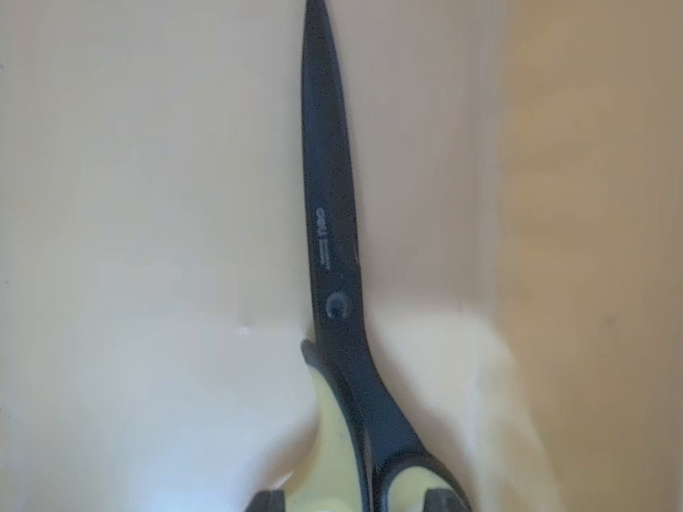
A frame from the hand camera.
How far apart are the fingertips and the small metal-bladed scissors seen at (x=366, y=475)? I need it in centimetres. About 3.6 centimetres from the small metal-bladed scissors seen at (x=366, y=475).
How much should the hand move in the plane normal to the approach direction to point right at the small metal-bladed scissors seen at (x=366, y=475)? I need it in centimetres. Aligning the claw with the small metal-bladed scissors seen at (x=366, y=475) in the tool frame takes 0.2 centimetres right and 2.4 centimetres down.
